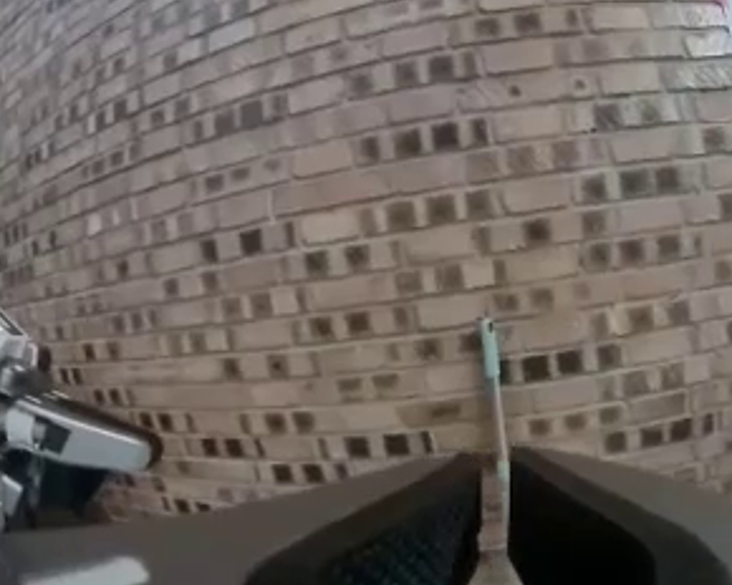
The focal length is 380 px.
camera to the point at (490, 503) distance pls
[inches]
~27.0 inches

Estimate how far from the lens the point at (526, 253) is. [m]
~0.596 metres

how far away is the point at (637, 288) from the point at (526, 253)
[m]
~0.211 metres

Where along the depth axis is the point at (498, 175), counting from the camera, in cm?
~59.1 centimetres

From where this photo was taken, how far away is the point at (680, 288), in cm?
~51.1 centimetres

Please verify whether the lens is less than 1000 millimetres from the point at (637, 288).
Yep

